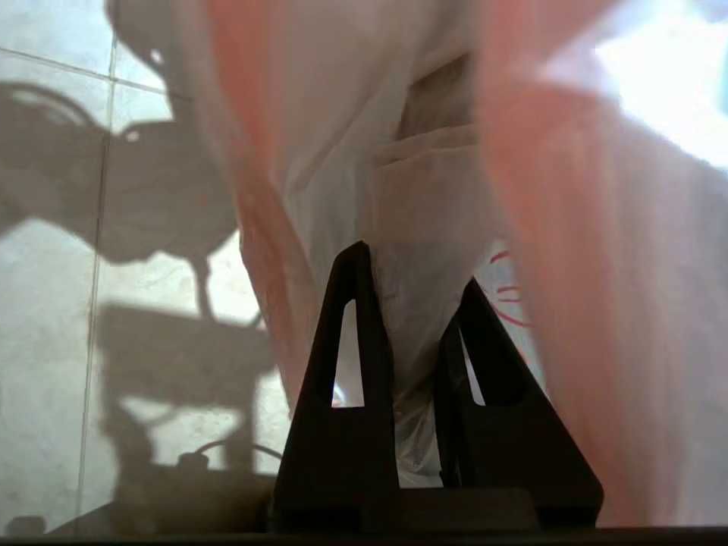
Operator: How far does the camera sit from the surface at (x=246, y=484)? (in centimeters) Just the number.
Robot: 48.4
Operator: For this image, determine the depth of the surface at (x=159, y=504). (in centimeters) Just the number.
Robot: 47.6
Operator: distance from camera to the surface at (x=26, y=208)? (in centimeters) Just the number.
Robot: 34.6
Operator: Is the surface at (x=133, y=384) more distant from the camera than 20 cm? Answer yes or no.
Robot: yes
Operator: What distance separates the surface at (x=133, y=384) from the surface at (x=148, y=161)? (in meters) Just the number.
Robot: 0.196
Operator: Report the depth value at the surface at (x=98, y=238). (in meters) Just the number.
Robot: 0.363
